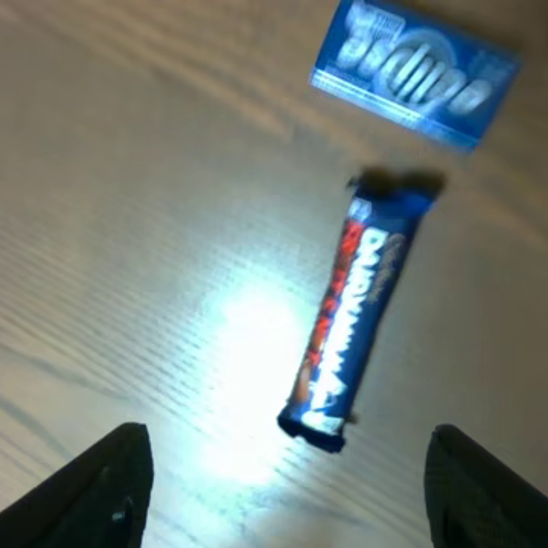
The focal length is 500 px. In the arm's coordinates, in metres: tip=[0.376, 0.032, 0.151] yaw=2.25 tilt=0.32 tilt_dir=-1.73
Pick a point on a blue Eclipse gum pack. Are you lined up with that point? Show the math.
Blue Eclipse gum pack: at (399, 66)
Going straight down, the gripper lands at: (348, 283)
Offset right in the picture ~ 0.018 m
Offset up in the picture ~ 0.092 m
Picture right, in the arm's axes = (cos(yaw), sin(yaw)) = (cos(2.25), sin(2.25)) = (-0.628, 0.778)
Picture up, in the arm's axes = (-sin(yaw), cos(yaw)) = (-0.778, -0.628)
Move = offset right * picture right + offset up * picture up = 0.018 * (-0.628, 0.778) + 0.092 * (-0.778, -0.628) = (-0.083, -0.044) m
Target = tip + move = (0.376, 0.032) + (-0.083, -0.044) = (0.293, -0.012) m
Length of the move = sqrt((-0.083)**2 + (-0.044)**2) = 0.094 m
Lined up (within 0.02 m)? 0.094 >= 0.02, so no
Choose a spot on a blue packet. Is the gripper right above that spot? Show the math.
Blue packet: at (393, 200)
Going straight down, the gripper lands at: (348, 283)
Offset right in the picture ~ 0.018 m
Offset up in the picture ~ 0.038 m
Picture right, in the arm's axes = (cos(yaw), sin(yaw)) = (cos(2.25), sin(2.25)) = (-0.628, 0.778)
Picture up, in the arm's axes = (-sin(yaw), cos(yaw)) = (-0.778, -0.628)
Move = offset right * picture right + offset up * picture up = 0.018 * (-0.628, 0.778) + 0.038 * (-0.778, -0.628) = (-0.041, -0.010) m
Target = tip + move = (0.376, 0.032) + (-0.041, -0.010) = (0.335, 0.022) m
Length of the move = sqrt((-0.041)**2 + (-0.010)**2) = 0.042 m
Lined up (within 0.02 m)? 0.042 >= 0.02, so no
